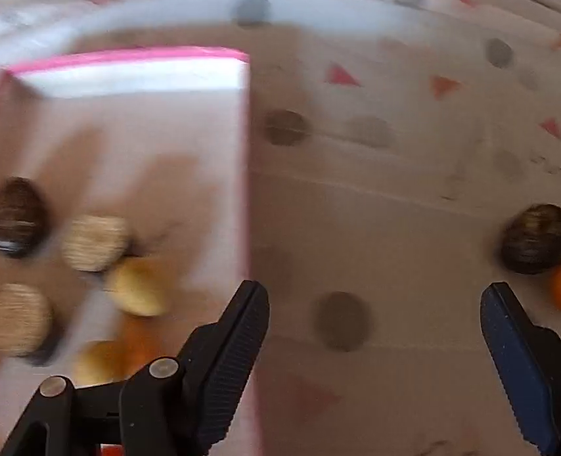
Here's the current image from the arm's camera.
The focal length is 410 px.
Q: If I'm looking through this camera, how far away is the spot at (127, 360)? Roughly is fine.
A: From the lens, the spot at (127, 360) is about 16cm away.
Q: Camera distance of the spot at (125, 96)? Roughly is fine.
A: Along the camera's viewing axis, the spot at (125, 96) is 24cm out.
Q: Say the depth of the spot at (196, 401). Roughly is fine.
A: The depth at the spot at (196, 401) is 7cm.
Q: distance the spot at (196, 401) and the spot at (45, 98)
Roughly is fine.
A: As the crow flies, the spot at (196, 401) to the spot at (45, 98) is 26cm.
